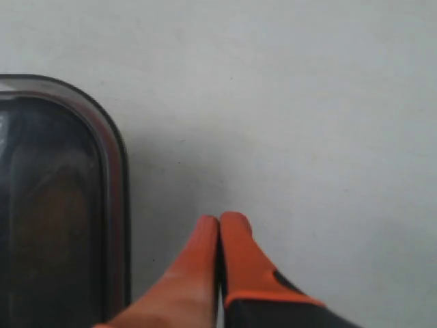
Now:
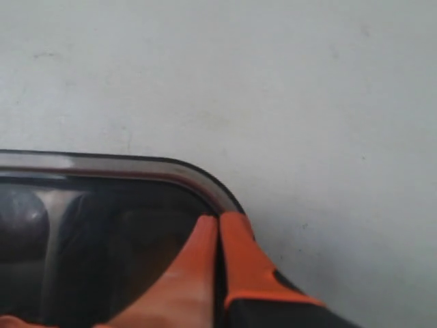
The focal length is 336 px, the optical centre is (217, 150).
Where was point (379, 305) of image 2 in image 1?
[255, 202]
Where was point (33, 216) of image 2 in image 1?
out of view
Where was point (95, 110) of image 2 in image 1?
out of view
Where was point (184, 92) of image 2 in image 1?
[70, 28]
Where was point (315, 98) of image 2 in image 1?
[196, 29]
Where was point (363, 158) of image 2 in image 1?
[240, 81]
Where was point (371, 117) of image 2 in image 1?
[245, 44]
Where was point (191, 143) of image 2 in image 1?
[81, 77]
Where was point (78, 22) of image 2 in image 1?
out of view
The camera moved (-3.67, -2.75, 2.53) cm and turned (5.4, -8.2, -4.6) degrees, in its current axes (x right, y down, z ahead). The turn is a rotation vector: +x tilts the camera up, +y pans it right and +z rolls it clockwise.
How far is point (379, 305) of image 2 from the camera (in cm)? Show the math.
Match in image 1: (255, 202)
Lens distortion: small
Without the rotation = (255, 202) rotated by (-5.4, 8.2, 4.6) degrees = (300, 242)
Disparity in x = 300 − 379 = -79 px
Pixels from centre = 300 − 217 = 83 px
Depth = (focal length × move right − pixels from centre × move ahead) / disparity = (336 × (-3.67) − 83 × 2.53) / (-79) = (-1233.12 − 209.99) / (-79) = -1443.11 / (-79) = 18.3 cm
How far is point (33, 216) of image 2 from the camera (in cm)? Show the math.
Match in image 1: out of view, so can't triangulate
Estimated depth ≈ 18.3 cm
